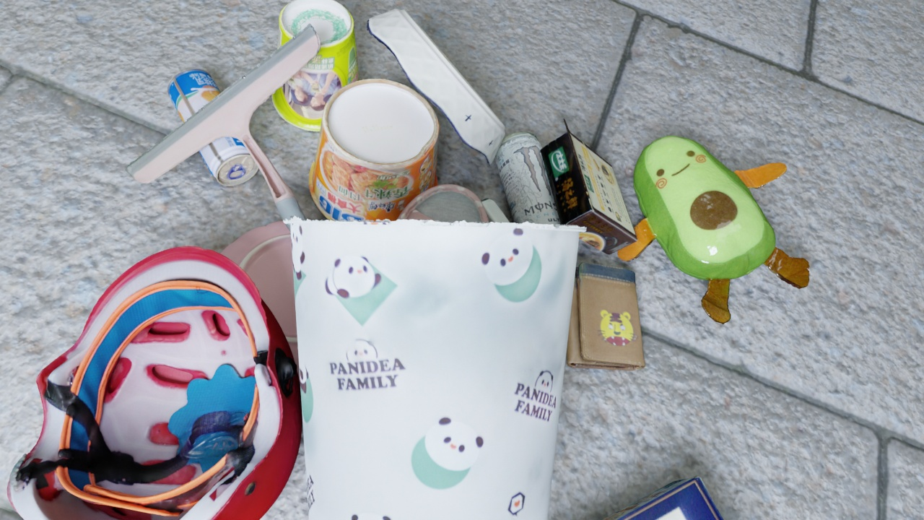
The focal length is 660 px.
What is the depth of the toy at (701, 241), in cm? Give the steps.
Opposite edges: (619, 257), (805, 259)
True span ≈ 21.9 cm
Span in pixels = √((805 − 619)² + (259 − 257)²) = 186 px
Distance = focal length × true span / span in pixels = 660 × 21.9 / 186 = 77.7 cm
